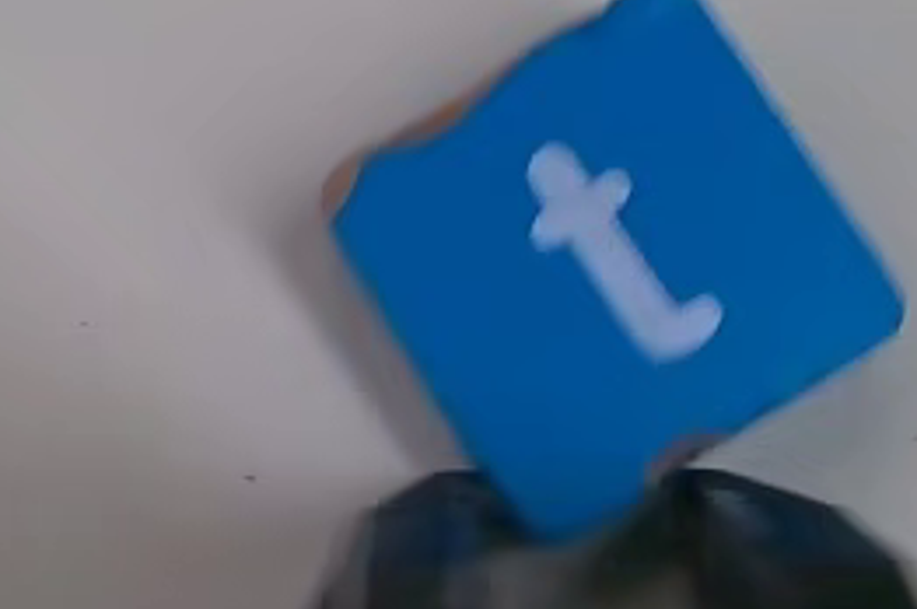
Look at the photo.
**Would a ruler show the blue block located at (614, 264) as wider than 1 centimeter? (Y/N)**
Y

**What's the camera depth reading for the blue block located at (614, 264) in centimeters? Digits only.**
9.4

